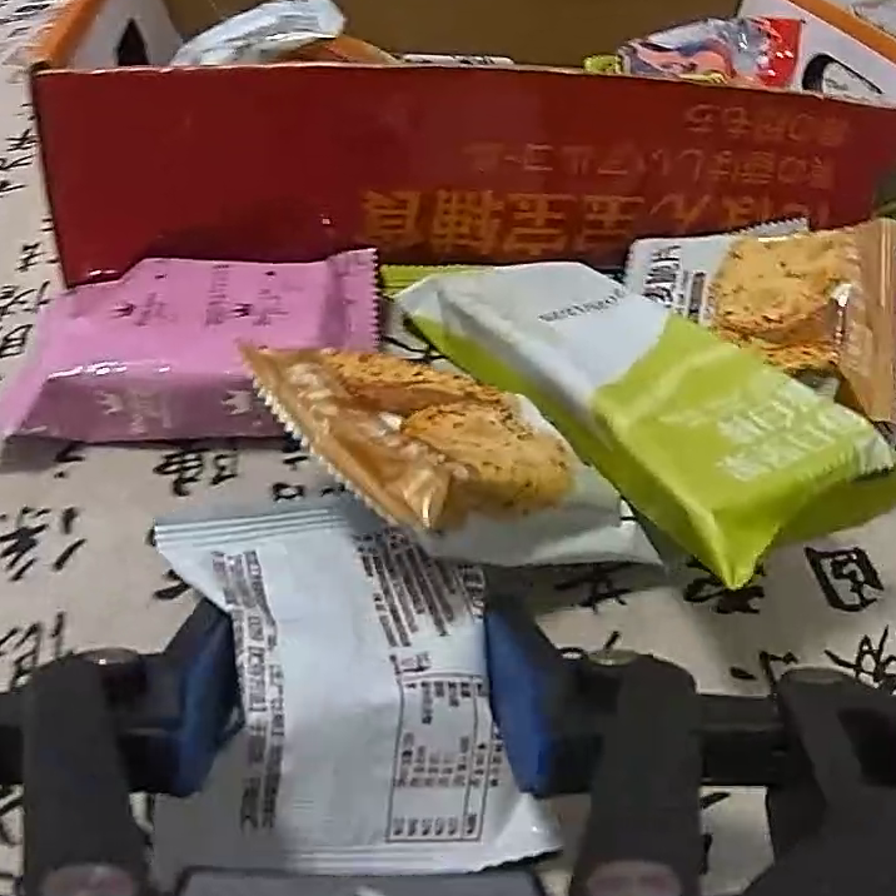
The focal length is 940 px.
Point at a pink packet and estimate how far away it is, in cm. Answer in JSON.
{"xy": [133, 358], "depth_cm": 20.5}
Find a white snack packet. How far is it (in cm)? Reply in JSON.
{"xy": [362, 758], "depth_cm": 12.6}
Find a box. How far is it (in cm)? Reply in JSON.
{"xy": [536, 160], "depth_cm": 25.1}
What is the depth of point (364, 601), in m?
0.14
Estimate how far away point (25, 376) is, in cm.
20.6
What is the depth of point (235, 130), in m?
0.24
